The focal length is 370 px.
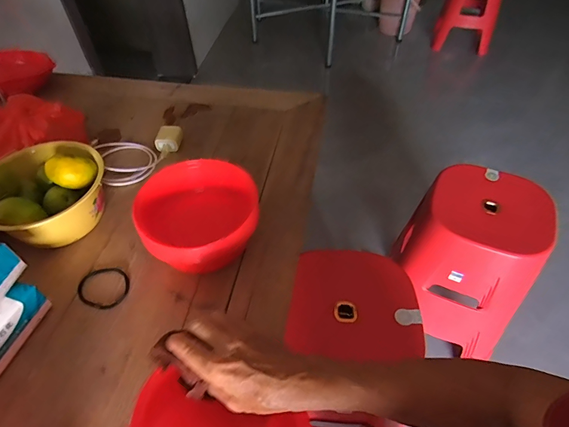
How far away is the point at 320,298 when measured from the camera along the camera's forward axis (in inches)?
28.77

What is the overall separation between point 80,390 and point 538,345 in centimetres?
157.4

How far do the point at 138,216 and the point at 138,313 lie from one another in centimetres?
13.0

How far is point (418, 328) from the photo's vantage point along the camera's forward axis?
27.48 inches

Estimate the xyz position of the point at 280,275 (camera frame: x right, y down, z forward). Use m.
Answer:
(-0.006, 0.091, 0.537)

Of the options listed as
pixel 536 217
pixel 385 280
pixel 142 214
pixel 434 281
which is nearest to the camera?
pixel 142 214

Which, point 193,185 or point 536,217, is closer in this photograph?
point 193,185

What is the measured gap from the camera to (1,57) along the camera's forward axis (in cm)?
84.9

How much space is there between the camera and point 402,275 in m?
0.774

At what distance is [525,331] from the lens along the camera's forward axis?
4.677 ft

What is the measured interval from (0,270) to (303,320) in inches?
19.17

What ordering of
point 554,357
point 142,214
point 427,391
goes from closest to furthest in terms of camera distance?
point 427,391, point 142,214, point 554,357

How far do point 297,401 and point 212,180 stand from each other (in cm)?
32.1

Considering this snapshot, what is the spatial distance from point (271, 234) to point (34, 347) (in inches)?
13.66

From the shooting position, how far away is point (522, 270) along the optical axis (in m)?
0.874

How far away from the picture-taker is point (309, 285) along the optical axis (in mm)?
740

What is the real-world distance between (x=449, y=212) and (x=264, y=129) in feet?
1.648

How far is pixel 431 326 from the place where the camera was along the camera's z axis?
112.9 centimetres

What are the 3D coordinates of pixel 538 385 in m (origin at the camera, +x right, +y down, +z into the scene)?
(0.207, 0.141, 0.311)

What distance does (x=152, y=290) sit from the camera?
0.508 meters

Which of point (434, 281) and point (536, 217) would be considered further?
point (434, 281)

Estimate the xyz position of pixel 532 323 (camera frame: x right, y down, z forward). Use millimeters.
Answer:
(940, 418, 1446)

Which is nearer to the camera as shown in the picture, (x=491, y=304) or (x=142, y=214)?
(x=142, y=214)
